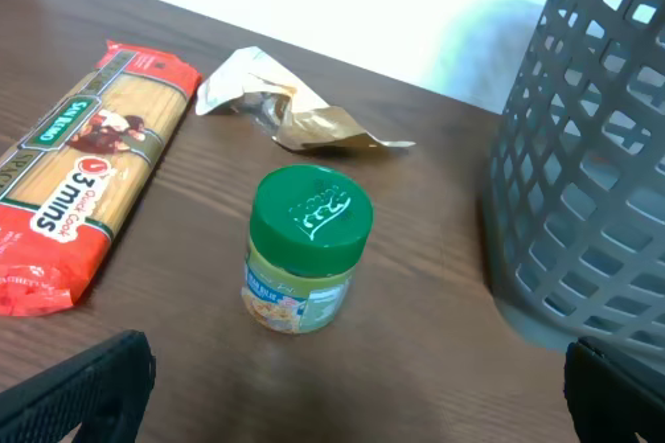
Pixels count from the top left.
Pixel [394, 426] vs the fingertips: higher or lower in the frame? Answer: lower
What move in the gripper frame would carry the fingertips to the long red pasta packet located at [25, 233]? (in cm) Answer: left by 18.2, then down by 4.4, then forward by 13.1
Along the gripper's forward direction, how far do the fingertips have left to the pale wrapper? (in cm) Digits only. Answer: 34.5
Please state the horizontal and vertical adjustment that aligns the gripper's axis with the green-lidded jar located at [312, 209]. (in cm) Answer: left by 2.4, then down by 3.0
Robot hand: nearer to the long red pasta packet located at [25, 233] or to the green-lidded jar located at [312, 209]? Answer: green-lidded jar
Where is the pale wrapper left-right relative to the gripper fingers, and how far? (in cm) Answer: left by 10.1
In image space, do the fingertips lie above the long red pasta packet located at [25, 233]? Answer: no
